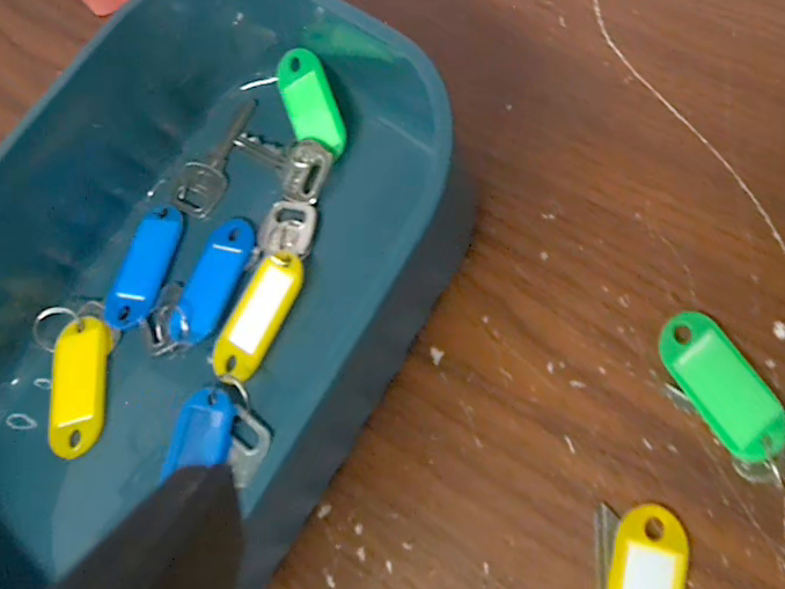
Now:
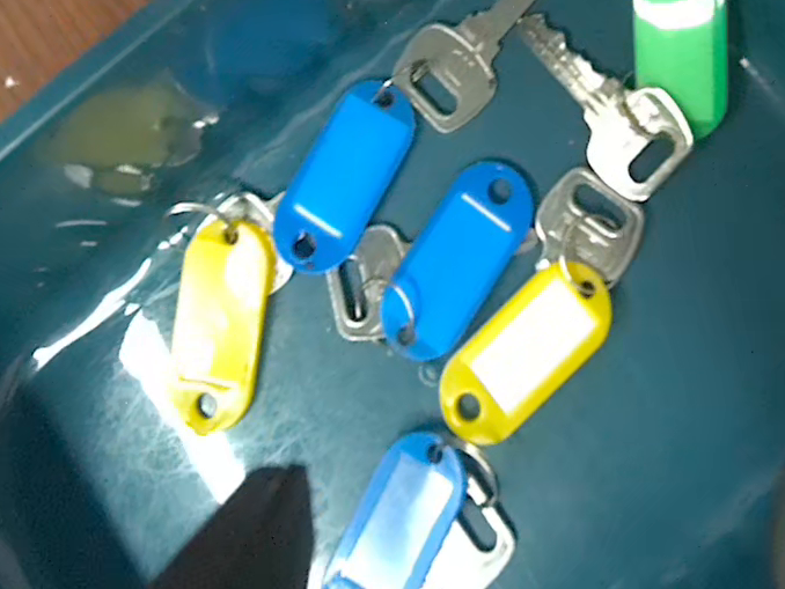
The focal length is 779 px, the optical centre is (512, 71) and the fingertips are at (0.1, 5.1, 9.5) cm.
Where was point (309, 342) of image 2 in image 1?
[133, 371]
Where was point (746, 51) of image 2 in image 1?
[352, 100]
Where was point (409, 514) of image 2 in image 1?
[203, 441]
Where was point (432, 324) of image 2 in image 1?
[202, 322]
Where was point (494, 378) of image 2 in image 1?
[243, 339]
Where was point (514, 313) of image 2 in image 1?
[249, 296]
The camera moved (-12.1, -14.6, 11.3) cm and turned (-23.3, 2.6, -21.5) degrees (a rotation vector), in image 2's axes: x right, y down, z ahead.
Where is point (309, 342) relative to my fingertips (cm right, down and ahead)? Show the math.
Match in image 1: (133, 371)
Lens distortion: small
Corrected for the turn = (133, 371) rotated by (23.3, -2.6, 21.5) degrees = (77, -111)
Disparity in y = -111 - 342 = -453 px
Pixels from centre = -111 - 71 = -182 px
Depth = (focal length × move down - pixels from centre × move ahead) / disparity = (779 × (-14.6) - (-182) × 11.3) / (-453) = (-11373.4 - (-2056.6)) / (-453) = -9316.8 / (-453) = 20.6 cm
Right of the camera ≈ -5.4 cm
Down from the camera ≈ 6.7 cm
From the fingertips = (right, down, depth) - fingertips = (-5.4, 6.7, 20.6) - (0.1, 5.1, 9.5) = (-5.5, 1.6, 11.1) cm
Between the fingers? no
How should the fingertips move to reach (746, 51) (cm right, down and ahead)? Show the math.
Match in image 1: (352, 100)
Lens distortion: small
Corrected for the turn = (352, 100) rotated by (23.3, -2.6, 21.5) degrees = (363, -301)
Disparity in x = 363 - 746 = -383 px
Pixels from centre = 363 - 512 = -149 px
Depth = (focal length × move right - pixels from centre × move ahead) / disparity = (779 × (-12.1) - (-149) × 11.3) / (-383) = (-9425.9 - (-1683.7)) / (-383) = -7742.2 / (-383) = 20.2 cm
Right of the camera = (x - centre x) × depth / focal length = (746 - 512) × 20.2 / 779 = 6.1 cm
Down from the camera = (y - centre y) × depth / focal length = (51 - 71) × 20.2 / 779 = -0.5 cm
From the fingertips = (right, down, depth) - fingertips = (6.1, -0.5, 20.2) - (0.1, 5.1, 9.5) = (6.0, -5.6, 10.7) cm
Between the fingers? no
